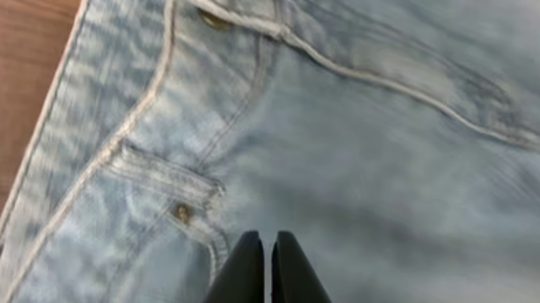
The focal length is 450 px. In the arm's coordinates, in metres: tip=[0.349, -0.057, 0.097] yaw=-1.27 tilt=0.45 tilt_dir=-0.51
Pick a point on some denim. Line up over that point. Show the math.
Denim: at (437, 110)
Going straight down, the gripper lands at: (189, 137)
Offset right in the picture ≈ 0.131 m
Offset up in the picture ≈ 0.006 m
Picture right, in the arm's axes = (cos(yaw), sin(yaw)) = (cos(-1.27), sin(-1.27)) = (0.296, -0.955)
Picture up, in the arm's axes = (-sin(yaw), cos(yaw)) = (0.955, 0.296)
Move = offset right * picture right + offset up * picture up = 0.131 * (0.296, -0.955) + 0.006 * (0.955, 0.296) = (0.045, -0.123) m
Target = tip + move = (0.349, -0.057) + (0.045, -0.123) = (0.394, -0.180) m
Length of the move = sqrt(0.045^2 + (-0.123)^2) = 0.131 m
Lined up before moving (within 0.02 m)? 0.131 >= 0.02, so no
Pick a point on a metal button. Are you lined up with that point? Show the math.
Metal button: at (218, 23)
Going straight down, the gripper lands at: (189, 137)
Offset right in the picture ≈ 0.013 m
Offset up in the picture ≈ 0.049 m
Picture right, in the arm's axes = (cos(yaw), sin(yaw)) = (cos(-1.27), sin(-1.27)) = (0.296, -0.955)
Picture up, in the arm's axes = (-sin(yaw), cos(yaw)) = (0.955, 0.296)
Move = offset right * picture right + offset up * picture up = 0.013 * (0.296, -0.955) + 0.049 * (0.955, 0.296) = (0.051, 0.002) m
Target = tip + move = (0.349, -0.057) + (0.051, 0.002) = (0.400, -0.055) m
Length of the move = sqrt(0.051^2 + 0.002^2) = 0.051 m
Lined up (within 0.02 m)? 0.051 >= 0.02, so no
